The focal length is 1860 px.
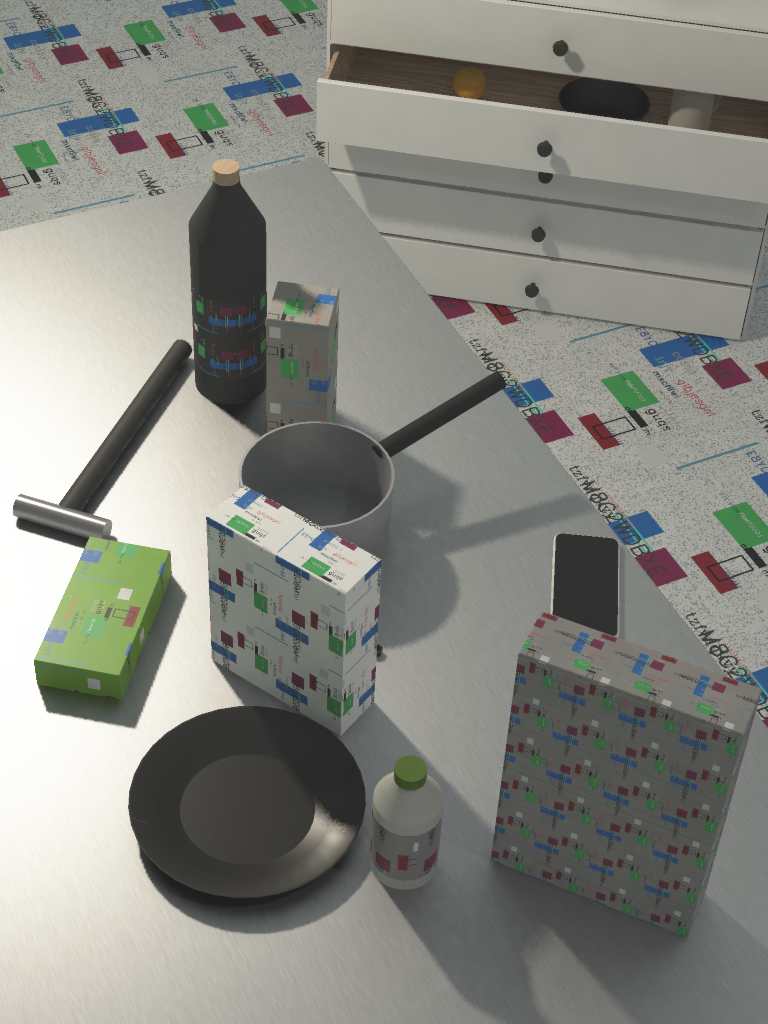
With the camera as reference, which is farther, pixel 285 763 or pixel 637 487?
pixel 637 487

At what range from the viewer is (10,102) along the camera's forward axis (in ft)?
13.637

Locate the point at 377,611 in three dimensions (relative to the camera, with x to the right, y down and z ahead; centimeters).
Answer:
(-0.6, 9.7, 181.9)

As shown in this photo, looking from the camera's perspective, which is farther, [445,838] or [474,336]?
[474,336]

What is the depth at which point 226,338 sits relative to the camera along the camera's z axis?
2170mm

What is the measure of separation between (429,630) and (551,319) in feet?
5.837

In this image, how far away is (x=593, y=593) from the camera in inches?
79.89

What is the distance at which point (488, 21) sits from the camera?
10.714 ft

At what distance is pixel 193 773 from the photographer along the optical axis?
72.34 inches

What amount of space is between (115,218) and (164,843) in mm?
1035

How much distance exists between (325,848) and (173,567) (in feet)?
1.368

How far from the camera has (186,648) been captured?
196.1 cm

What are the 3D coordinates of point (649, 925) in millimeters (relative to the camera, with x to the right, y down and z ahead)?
(248, 387, 1738)

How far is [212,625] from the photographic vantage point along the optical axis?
1911 millimetres

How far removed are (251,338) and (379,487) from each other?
249 millimetres

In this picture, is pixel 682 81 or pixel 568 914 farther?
pixel 682 81

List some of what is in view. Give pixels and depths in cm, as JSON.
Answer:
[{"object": "box", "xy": [103, 618], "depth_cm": 193.5}, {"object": "bottle", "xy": [228, 290], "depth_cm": 212.1}]

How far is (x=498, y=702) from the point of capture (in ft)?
6.313
